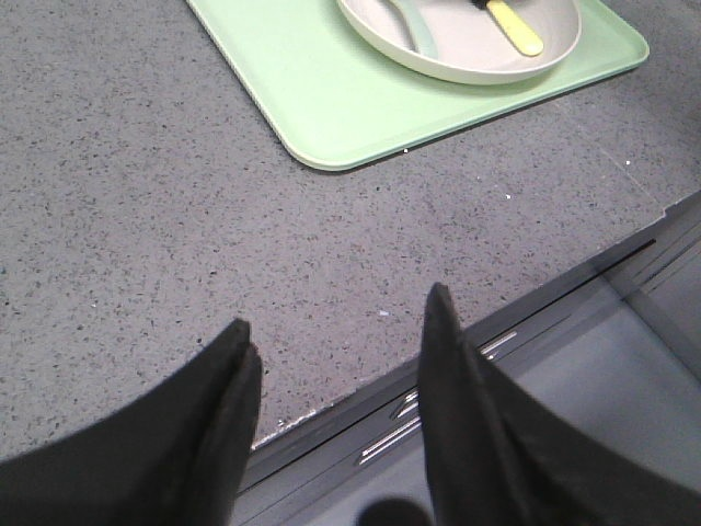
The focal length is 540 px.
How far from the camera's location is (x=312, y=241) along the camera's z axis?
33.4 cm

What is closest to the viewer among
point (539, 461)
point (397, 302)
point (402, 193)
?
point (539, 461)

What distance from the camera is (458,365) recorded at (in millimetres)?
102

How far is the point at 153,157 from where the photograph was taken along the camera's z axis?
1.149 ft

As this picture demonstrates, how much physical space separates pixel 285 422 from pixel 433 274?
127 millimetres

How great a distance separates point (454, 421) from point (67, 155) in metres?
0.323

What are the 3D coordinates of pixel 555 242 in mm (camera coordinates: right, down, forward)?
(139, 3, 366)

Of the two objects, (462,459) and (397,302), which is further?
(397,302)

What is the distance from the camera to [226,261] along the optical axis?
31.6 cm

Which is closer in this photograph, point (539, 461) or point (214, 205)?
point (539, 461)

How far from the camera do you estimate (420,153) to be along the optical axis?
392mm

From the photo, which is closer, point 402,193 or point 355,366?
point 355,366

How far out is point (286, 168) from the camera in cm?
36.3

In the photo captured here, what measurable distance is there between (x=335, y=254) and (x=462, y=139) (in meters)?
0.148

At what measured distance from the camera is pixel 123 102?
372mm

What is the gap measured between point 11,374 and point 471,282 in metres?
0.254

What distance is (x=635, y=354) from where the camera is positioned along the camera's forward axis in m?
1.073

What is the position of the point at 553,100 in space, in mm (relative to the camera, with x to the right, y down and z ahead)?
(169, -116, 452)

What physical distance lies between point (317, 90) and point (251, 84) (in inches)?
1.96

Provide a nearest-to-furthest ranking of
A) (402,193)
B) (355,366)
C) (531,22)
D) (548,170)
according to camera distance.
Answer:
(355,366), (402,193), (548,170), (531,22)

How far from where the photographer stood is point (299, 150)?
1.180 feet

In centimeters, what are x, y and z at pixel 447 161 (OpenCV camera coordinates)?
(7.0, -5.6, 39.2)

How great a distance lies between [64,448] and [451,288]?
27.9 centimetres
